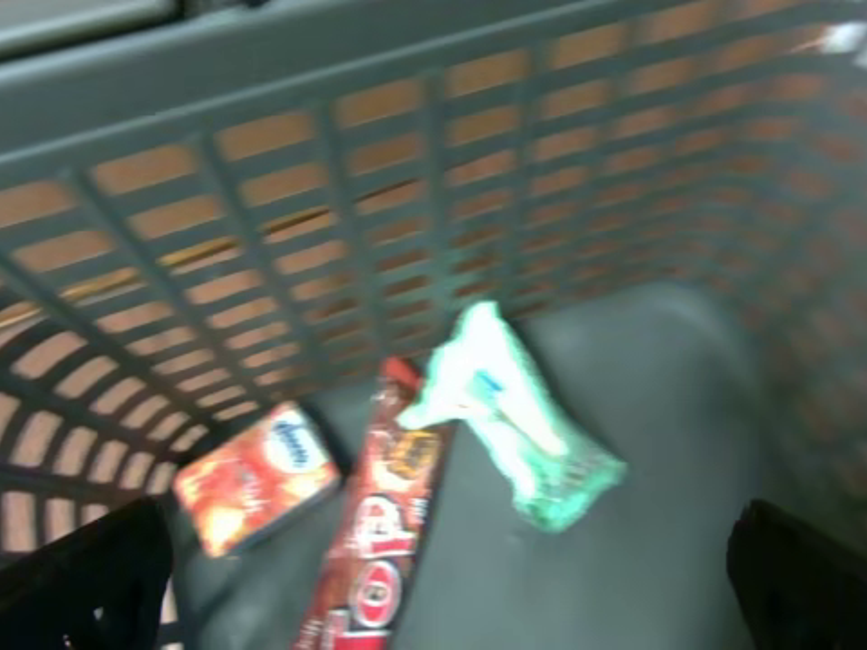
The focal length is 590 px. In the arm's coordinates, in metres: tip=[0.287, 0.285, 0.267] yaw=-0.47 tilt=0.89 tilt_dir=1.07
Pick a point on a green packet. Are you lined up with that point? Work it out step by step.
Green packet: pixel (486, 390)
Where the gripper would land if it went straight down: (429, 577)
Gap right in the image ≈ 0.029 m
Gap up in the image ≈ 0.093 m
Image right, in the arm's axes = (cos(yaw), sin(yaw)) = (cos(-0.47), sin(-0.47)) = (0.892, -0.453)
Image up, in the arm's axes = (-sin(yaw), cos(yaw)) = (0.453, 0.892)
Move = gap right × image right + gap up × image up = 0.029 × (0.892, -0.453) + 0.093 × (0.453, 0.892) = (0.068, 0.070) m
New position = tip + move = (0.287, 0.285) + (0.068, 0.070) = (0.355, 0.355) m
Distance to move = √(0.068² + 0.070²) = 0.098 m
Lined up (within 0.02 m)? 0.098 ≥ 0.02, so no
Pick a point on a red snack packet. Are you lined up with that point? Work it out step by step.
Red snack packet: pixel (369, 560)
Where the gripper would land if it went straight down: (429, 577)
Gap right in the image ≈ -0.032 m
Gap up in the image ≈ 0.007 m
Image right, in the arm's axes = (cos(yaw), sin(yaw)) = (cos(-0.47), sin(-0.47)) = (0.892, -0.453)
Image up, in the arm's axes = (-sin(yaw), cos(yaw)) = (0.453, 0.892)
Move = gap right × image right + gap up × image up = -0.032 × (0.892, -0.453) + 0.007 × (0.453, 0.892) = (-0.025, 0.021) m
New position = tip + move = (0.287, 0.285) + (-0.025, 0.021) = (0.262, 0.306) m
Distance to move = √((-0.025)² + 0.021²) = 0.033 m
Lined up (within 0.02 m)? 0.033 ≥ 0.02, so no
